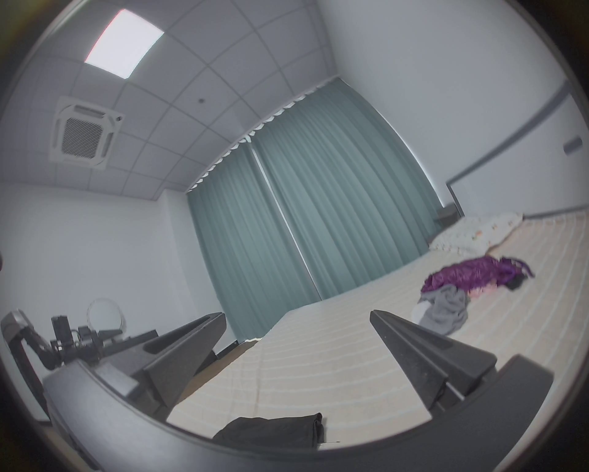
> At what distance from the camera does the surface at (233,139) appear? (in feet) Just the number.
7.0
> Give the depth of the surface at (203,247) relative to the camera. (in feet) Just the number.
8.2
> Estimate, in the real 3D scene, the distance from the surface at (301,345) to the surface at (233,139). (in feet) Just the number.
8.8
